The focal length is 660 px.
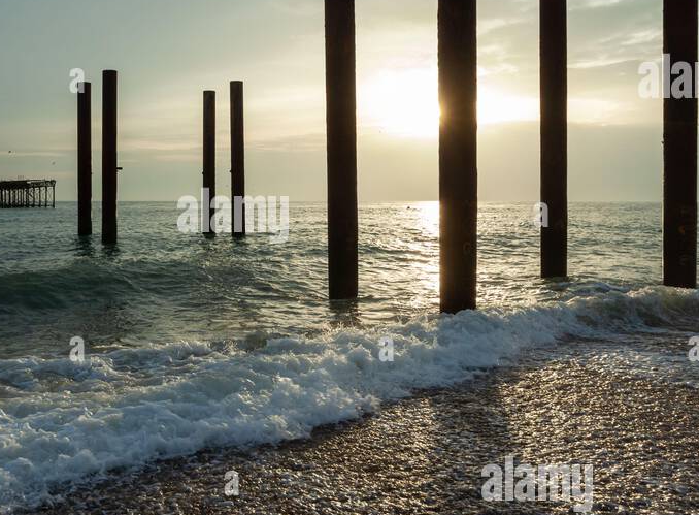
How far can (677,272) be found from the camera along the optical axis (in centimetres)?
1165

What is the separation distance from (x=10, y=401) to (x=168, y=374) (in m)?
1.54

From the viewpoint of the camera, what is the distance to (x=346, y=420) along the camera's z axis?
16.0 feet

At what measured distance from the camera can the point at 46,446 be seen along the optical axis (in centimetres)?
373

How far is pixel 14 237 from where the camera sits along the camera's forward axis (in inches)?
1061

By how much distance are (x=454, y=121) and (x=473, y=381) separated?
351 cm

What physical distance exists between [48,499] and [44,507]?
0.32 ft

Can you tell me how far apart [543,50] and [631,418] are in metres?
9.51

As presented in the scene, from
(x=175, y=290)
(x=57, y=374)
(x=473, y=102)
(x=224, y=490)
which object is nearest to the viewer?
(x=224, y=490)

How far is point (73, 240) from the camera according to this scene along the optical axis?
81.9ft

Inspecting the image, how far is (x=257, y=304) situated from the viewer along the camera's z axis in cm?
1088

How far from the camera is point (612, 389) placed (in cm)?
593

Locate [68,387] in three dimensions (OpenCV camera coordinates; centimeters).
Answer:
(-242, 113, 541)

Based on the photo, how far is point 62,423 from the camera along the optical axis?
13.7 feet

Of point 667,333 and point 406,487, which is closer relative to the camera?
point 406,487

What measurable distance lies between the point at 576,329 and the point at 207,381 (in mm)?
5419

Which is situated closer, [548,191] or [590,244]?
[548,191]

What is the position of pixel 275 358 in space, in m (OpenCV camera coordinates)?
(-0.67, 0.90, 5.90)

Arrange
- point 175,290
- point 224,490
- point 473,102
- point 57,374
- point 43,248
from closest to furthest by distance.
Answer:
point 224,490
point 57,374
point 473,102
point 175,290
point 43,248

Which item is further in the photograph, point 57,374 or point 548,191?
point 548,191

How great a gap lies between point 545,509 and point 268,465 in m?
1.48

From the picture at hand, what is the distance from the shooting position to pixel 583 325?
30.0 ft

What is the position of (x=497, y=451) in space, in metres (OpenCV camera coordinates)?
(0.88, 1.19, 4.28)
